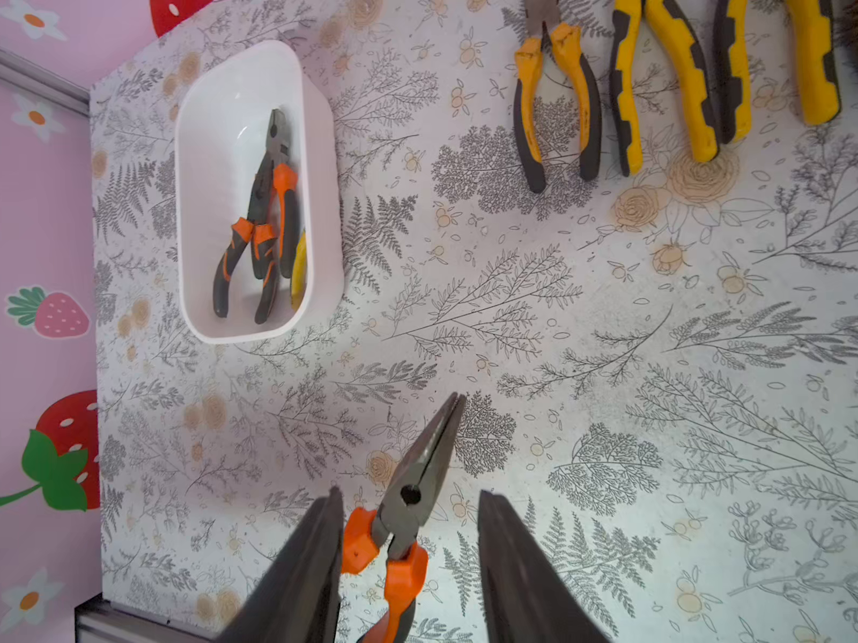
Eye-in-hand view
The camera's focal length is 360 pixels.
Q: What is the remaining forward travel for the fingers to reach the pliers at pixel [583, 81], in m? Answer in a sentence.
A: The approach depth from the fingertips to the pliers at pixel [583, 81] is about 0.239 m.
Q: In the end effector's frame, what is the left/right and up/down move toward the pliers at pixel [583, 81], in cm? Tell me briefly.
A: You'd move 12.5 cm to the right and 11.2 cm up.
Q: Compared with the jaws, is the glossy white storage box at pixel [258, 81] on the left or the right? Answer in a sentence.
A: To reach the glossy white storage box at pixel [258, 81], the hand has to go left.
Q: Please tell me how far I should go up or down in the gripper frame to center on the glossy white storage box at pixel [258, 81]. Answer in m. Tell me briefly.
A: Move the gripper 0.123 m up.
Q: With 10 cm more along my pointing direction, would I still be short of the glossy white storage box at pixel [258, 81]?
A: yep
